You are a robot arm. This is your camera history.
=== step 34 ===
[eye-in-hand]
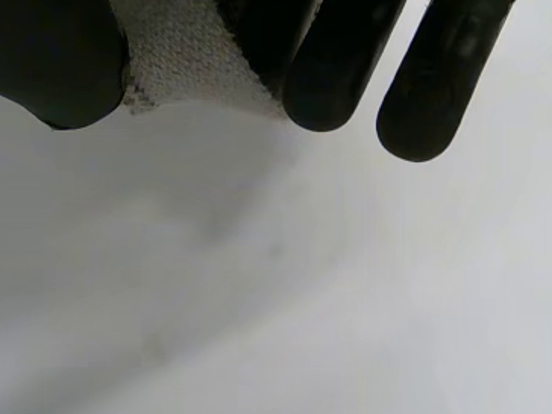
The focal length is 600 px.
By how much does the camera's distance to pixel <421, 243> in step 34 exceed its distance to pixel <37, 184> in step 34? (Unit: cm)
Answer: ~8.6 cm
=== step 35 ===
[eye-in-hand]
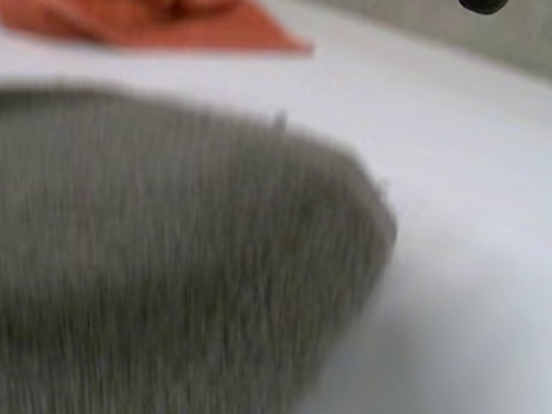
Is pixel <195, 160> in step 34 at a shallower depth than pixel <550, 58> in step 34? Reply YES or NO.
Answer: YES
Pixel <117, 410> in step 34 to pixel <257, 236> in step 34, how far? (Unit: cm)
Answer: ~7.2 cm
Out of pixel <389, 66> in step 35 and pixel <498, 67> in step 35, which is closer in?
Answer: Pixel <389, 66> in step 35
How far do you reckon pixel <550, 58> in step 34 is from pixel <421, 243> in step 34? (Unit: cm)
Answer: ~14.7 cm
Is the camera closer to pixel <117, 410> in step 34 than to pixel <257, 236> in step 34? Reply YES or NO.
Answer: YES
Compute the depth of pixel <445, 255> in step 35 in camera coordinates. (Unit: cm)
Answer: ~28.6 cm
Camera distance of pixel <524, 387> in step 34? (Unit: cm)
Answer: ~28.6 cm
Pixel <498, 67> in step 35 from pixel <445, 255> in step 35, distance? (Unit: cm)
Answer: ~43.0 cm
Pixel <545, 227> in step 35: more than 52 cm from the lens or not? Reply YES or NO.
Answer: NO
